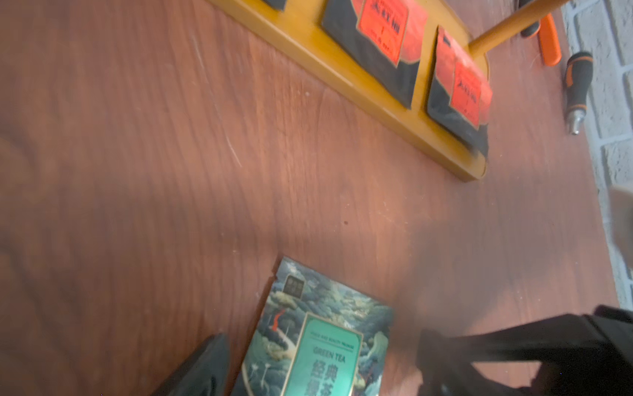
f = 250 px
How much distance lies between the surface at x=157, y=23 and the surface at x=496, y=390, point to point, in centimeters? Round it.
17 centimeters
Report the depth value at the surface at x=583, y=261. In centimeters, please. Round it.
36 centimeters
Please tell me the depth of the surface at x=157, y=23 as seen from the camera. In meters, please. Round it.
0.11 meters
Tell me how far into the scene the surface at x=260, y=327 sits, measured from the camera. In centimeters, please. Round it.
11 centimeters
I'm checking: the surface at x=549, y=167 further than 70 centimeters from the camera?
no
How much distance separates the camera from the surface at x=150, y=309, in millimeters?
94 millimeters
